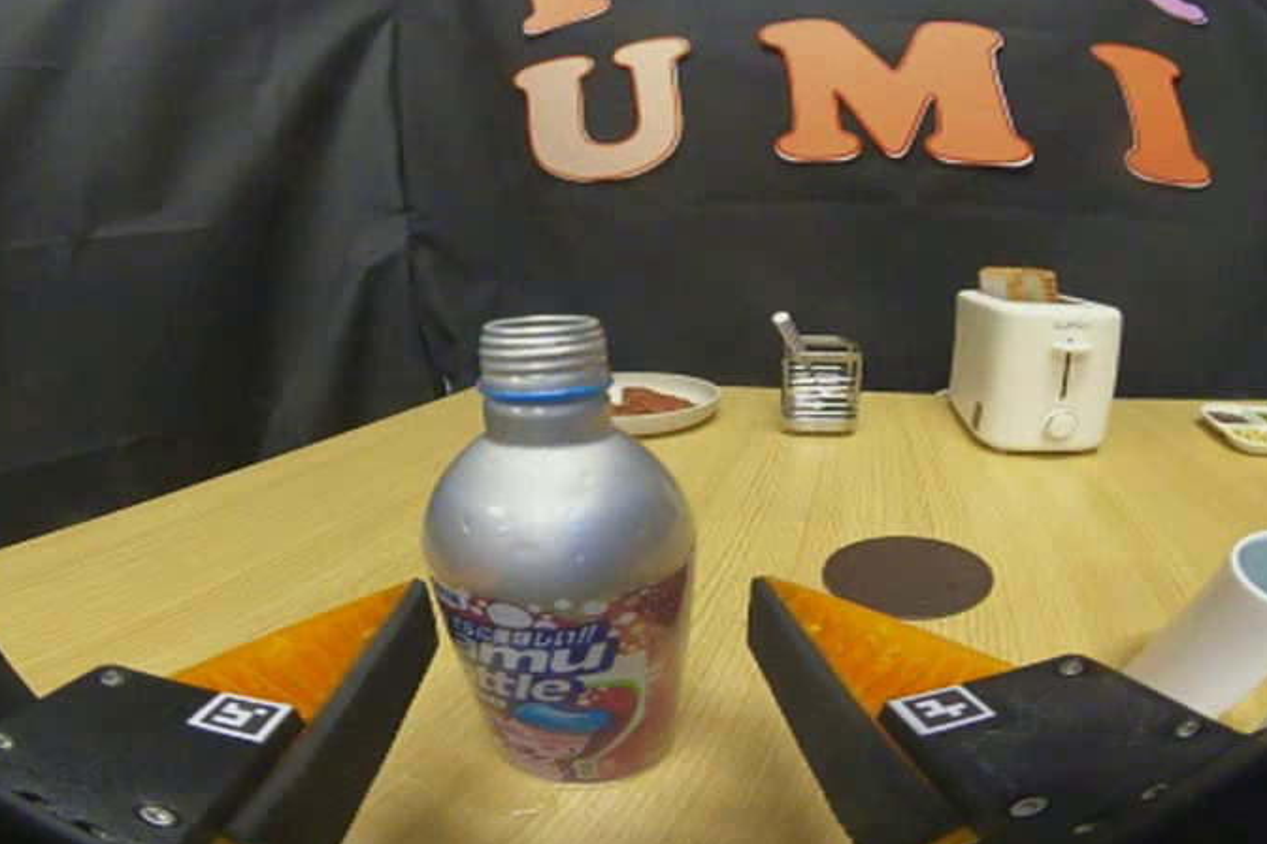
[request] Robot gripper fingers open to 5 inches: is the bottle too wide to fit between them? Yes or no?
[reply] no
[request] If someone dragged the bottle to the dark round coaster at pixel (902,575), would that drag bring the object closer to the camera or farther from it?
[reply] farther
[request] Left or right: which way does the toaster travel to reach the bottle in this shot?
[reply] left
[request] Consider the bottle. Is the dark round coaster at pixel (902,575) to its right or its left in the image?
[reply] right
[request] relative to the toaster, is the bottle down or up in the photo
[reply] down
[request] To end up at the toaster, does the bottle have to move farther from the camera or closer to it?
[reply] farther
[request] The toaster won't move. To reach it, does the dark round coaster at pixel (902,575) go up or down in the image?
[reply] up
